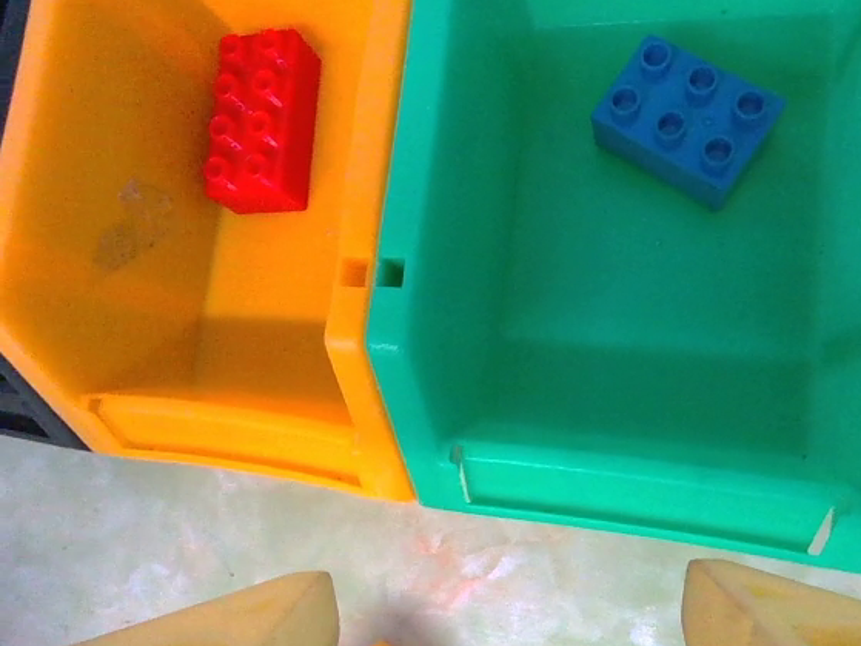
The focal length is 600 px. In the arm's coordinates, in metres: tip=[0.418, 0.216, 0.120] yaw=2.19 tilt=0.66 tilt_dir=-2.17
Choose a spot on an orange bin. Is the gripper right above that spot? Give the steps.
Orange bin: pixel (187, 330)
Spot straight below the gripper: (577, 538)
Error right in the picture ≈ -0.152 m
Error up in the picture ≈ 0.075 m
Picture right, in the arm's axes = (cos(yaw), sin(yaw)) = (cos(2.19), sin(2.19)) = (-0.580, 0.814)
Picture up, in the arm's axes = (-sin(yaw), cos(yaw)) = (-0.814, -0.580)
Move = error right × picture right + error up × picture up = -0.152 × (-0.580, 0.814) + 0.075 × (-0.814, -0.580) = (0.027, -0.167) m
Target = tip + move = (0.418, 0.216) + (0.027, -0.167) = (0.445, 0.049) m
Length of the move = √(0.027² + (-0.167)²) = 0.169 m
Lined up (within 0.02 m)? 0.169 ≥ 0.02, so no
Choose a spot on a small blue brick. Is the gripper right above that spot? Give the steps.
Small blue brick: pixel (675, 114)
Spot straight below the gripper: (577, 538)
Error right in the picture ≈ 0.035 m
Error up in the picture ≈ 0.121 m
Picture right, in the arm's axes = (cos(yaw), sin(yaw)) = (cos(2.19), sin(2.19)) = (-0.580, 0.814)
Picture up, in the arm's axes = (-sin(yaw), cos(yaw)) = (-0.814, -0.580)
Move = error right × picture right + error up × picture up = 0.035 × (-0.580, 0.814) + 0.121 × (-0.814, -0.580) = (-0.119, -0.042) m
Target = tip + move = (0.418, 0.216) + (-0.119, -0.042) = (0.299, 0.174) m
Length of the move = √((-0.119)² + (-0.042)²) = 0.126 m
Lined up (within 0.02 m)? 0.126 ≥ 0.02, so no
